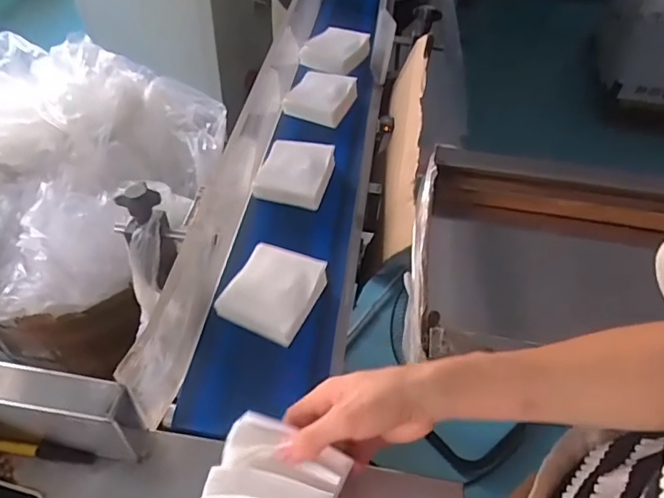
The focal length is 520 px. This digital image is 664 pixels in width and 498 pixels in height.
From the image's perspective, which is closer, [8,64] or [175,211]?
[175,211]

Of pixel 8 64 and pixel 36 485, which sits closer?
pixel 36 485

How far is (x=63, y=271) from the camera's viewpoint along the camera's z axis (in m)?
0.843

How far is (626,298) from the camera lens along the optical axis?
0.940 metres

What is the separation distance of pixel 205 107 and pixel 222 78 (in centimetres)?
109.2

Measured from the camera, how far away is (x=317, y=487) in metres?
0.392

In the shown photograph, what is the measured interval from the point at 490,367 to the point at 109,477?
347 mm

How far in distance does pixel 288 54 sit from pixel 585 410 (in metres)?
0.860

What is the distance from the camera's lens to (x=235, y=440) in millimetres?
409

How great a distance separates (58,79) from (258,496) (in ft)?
2.808

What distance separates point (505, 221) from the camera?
710 millimetres

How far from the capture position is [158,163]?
3.346 feet

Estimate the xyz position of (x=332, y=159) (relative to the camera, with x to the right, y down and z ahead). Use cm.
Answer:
(0.0, -12.8, 74.2)

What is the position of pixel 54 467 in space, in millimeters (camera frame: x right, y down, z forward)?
(-255, 201, 472)

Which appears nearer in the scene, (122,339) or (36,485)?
(36,485)

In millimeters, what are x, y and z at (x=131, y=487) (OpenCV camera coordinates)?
(-182, 216, 467)

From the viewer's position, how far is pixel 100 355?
950mm

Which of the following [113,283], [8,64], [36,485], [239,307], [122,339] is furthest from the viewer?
[8,64]

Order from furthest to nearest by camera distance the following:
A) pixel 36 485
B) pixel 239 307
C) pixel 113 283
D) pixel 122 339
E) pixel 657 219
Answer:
pixel 122 339, pixel 113 283, pixel 657 219, pixel 239 307, pixel 36 485

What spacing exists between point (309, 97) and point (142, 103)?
1.422ft

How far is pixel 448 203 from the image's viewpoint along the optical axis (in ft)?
2.255

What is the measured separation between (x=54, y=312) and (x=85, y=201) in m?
0.203

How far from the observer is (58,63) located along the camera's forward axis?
3.216 feet
